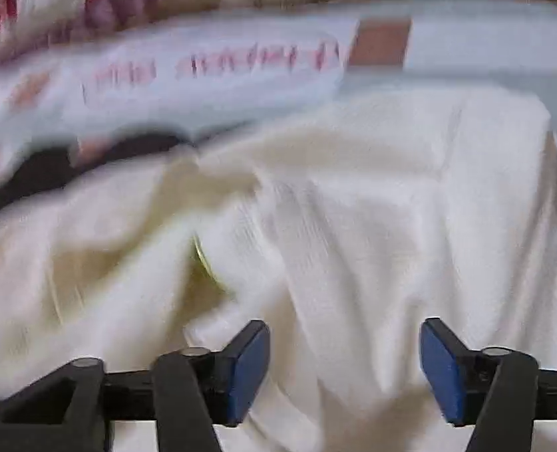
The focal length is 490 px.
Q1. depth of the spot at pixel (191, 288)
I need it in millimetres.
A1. 235

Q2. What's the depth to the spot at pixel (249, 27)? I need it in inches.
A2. 17.4

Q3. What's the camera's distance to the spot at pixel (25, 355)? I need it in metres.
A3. 0.234

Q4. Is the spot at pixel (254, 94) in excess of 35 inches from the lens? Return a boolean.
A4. false

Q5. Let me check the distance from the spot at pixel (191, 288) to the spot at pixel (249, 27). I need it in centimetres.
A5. 29.9

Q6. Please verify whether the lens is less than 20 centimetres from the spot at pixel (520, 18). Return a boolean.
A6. false

